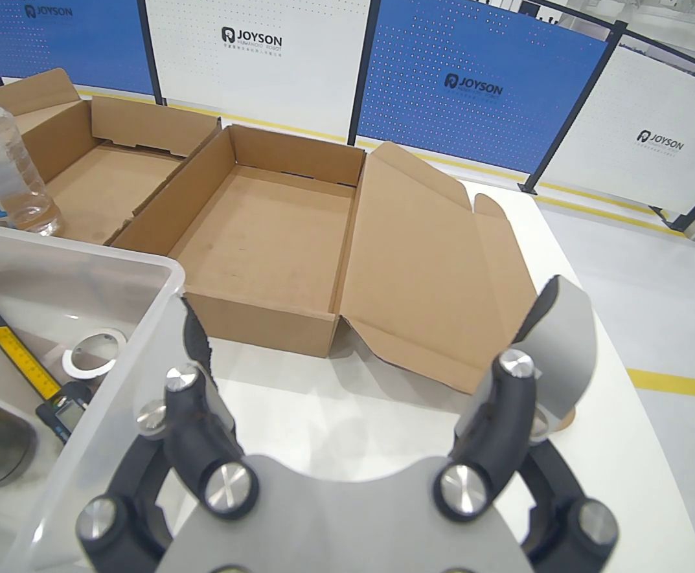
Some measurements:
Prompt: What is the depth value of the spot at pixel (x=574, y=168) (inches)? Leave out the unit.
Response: 88.0

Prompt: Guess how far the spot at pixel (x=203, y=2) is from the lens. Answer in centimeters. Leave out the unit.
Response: 179.9

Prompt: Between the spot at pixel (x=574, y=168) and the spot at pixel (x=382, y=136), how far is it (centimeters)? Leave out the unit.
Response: 146.2

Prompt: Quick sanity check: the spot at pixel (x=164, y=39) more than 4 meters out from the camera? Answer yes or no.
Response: no

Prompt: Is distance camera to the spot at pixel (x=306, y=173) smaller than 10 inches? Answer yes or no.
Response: no

